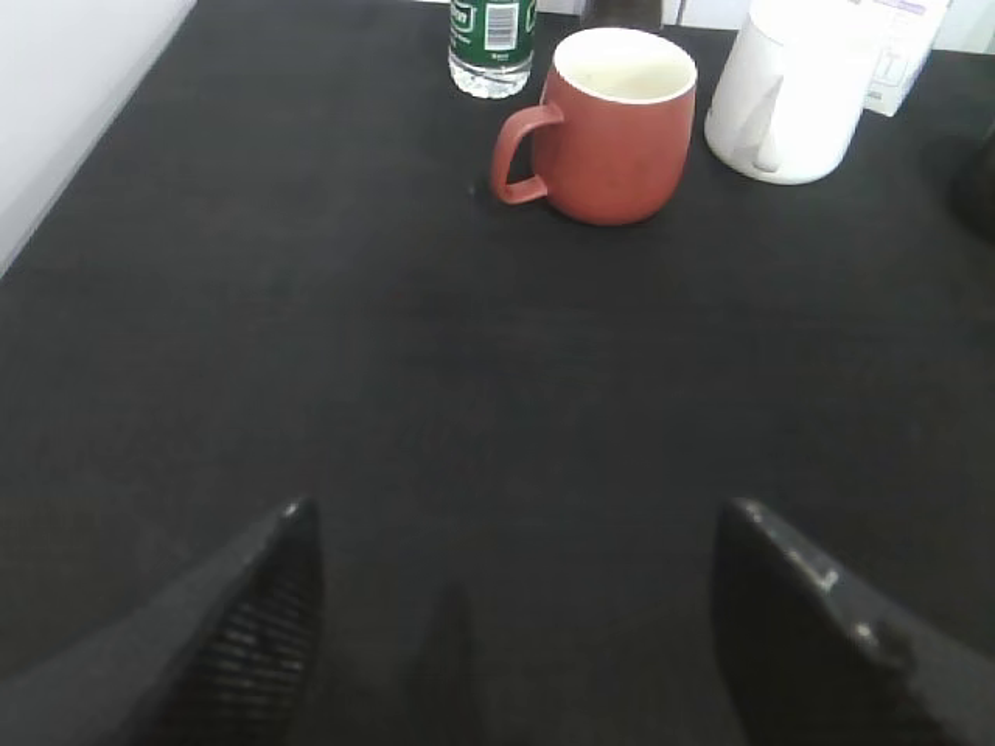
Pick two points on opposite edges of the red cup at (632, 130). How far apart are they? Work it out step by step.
Physical span ≈ 8.7 cm
Opposite edges: (535, 107), (687, 144)
Span in the image = √((687 - 535)² + (144 - 107)²) = 156 px
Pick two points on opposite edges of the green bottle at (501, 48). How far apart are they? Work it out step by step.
Physical span ≈ 5.6 cm
Opposite edges: (450, 48), (532, 48)
Span in the image = 532 - 450 = 82 px
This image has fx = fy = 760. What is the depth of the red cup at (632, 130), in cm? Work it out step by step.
Depth = focal length · physical span / span in the image = 760 · 8.7 / 156 = 42.4 cm
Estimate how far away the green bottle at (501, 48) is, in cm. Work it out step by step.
Depth = focal length · physical span / span in the image = 760 · 5.6 / 82 = 51.9 cm
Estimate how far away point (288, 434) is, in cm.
33.5
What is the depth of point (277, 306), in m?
0.386
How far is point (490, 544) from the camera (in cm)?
30.6
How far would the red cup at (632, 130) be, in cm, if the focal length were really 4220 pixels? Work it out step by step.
Depth = focal length · physical span / span in the image = 4220 · 8.7 / 156 = 235.3 cm
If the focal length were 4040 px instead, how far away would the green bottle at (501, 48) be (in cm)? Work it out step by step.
Depth = focal length · physical span / span in the image = 4040 · 5.6 / 82 = 275.9 cm
